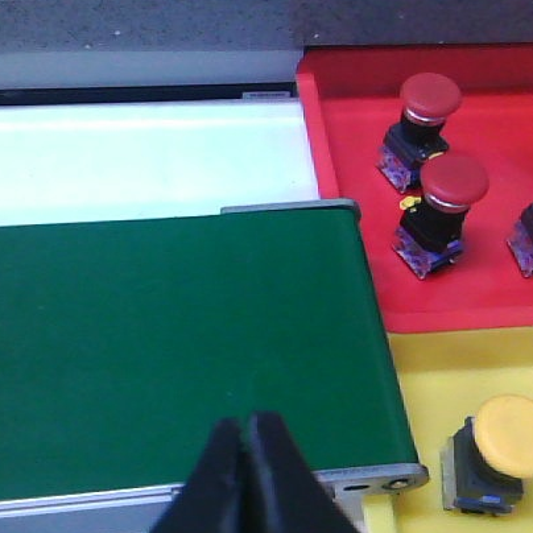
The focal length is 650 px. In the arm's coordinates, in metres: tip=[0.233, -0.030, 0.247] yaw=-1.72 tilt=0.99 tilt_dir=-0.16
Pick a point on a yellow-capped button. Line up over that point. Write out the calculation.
Yellow-capped button: pixel (517, 436)
Going straight down, the gripper lands: below the picture
Offset right in the picture ~ 0.114 m
Offset up in the picture ~ 0.073 m
Picture right, in the arm's axes = (cos(yaw), sin(yaw)) = (cos(-1.72), sin(-1.72)) = (-0.149, -0.989)
Picture up, in the arm's axes = (-sin(yaw), cos(yaw)) = (0.989, -0.149)
Move = offset right * picture right + offset up * picture up = 0.114 * (-0.149, -0.989) + 0.073 * (0.989, -0.149) = (0.055, -0.124) m
New position = tip + move = (0.233, -0.030) + (0.055, -0.124) = (0.288, -0.154) m
Length of the move = sqrt(0.055**2 + (-0.124)**2) = 0.136 m
Lined up before the move (within 0.02 m)? 0.136 >= 0.02, so no
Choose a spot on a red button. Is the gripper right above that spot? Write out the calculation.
Red button: pixel (429, 94)
Going straight down, the gripper lands: below the picture
Offset right in the picture ~ 0.114 m
Offset up in the picture ~ 0.295 m
Picture right, in the arm's axes = (cos(yaw), sin(yaw)) = (cos(-1.72), sin(-1.72)) = (-0.149, -0.989)
Picture up, in the arm's axes = (-sin(yaw), cos(yaw)) = (0.989, -0.149)
Move = offset right * picture right + offset up * picture up = 0.114 * (-0.149, -0.989) + 0.295 * (0.989, -0.149) = (0.275, -0.157) m
New position = tip + move = (0.233, -0.030) + (0.275, -0.157) = (0.508, -0.187) m
Length of the move = sqrt(0.275**2 + (-0.157)**2) = 0.317 m
Lined up (within 0.02 m)? 0.317 >= 0.02, so no
